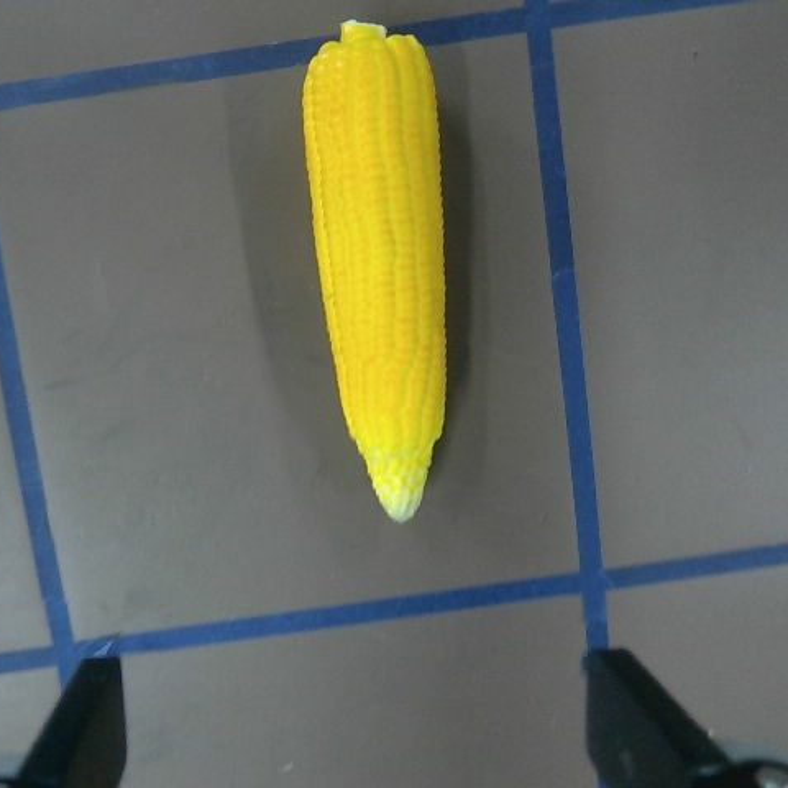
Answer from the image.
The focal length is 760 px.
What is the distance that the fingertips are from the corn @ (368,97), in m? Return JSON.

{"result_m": 0.190}

